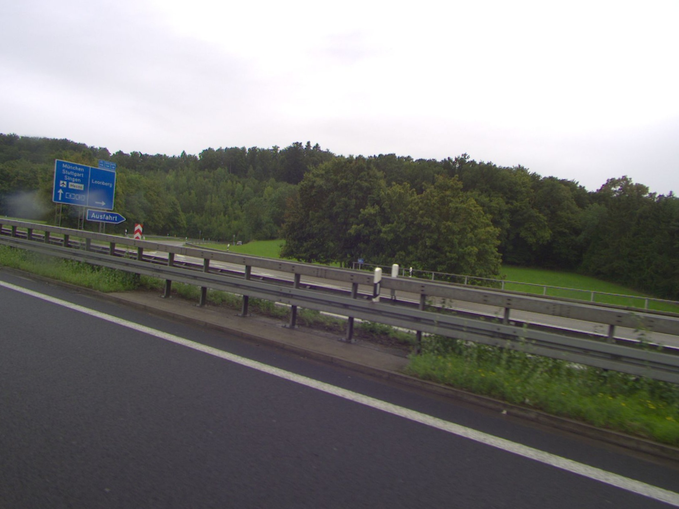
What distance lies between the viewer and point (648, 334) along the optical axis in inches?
200

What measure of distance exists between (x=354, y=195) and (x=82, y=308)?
1080 inches

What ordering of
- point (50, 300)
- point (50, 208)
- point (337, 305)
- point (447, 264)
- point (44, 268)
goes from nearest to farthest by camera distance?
point (337, 305), point (50, 300), point (44, 268), point (447, 264), point (50, 208)

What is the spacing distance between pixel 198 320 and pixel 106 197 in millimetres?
44514

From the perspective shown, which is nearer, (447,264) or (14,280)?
(14,280)

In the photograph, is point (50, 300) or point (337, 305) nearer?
point (337, 305)

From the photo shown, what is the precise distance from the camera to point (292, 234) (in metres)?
38.6

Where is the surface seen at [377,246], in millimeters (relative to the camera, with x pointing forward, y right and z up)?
(30678, 2748, 564)

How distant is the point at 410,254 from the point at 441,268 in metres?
3.01

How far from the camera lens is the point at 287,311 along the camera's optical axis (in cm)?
937

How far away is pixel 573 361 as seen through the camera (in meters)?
5.39

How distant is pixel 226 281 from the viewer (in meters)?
8.82

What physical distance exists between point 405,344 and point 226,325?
3.45m

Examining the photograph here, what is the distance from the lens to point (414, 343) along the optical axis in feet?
24.3

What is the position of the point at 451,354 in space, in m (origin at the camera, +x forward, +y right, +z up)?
(6.41, 1.73, -1.49)

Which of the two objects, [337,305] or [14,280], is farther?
[14,280]

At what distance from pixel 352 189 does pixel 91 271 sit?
22.1 meters

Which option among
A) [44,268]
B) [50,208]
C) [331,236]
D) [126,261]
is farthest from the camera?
[50,208]

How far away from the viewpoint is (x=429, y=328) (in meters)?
6.44

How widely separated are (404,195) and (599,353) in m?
26.3

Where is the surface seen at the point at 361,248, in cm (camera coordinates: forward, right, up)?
(3128, 164, 42)

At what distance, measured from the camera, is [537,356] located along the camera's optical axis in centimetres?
574

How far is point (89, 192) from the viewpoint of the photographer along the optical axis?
1754 inches
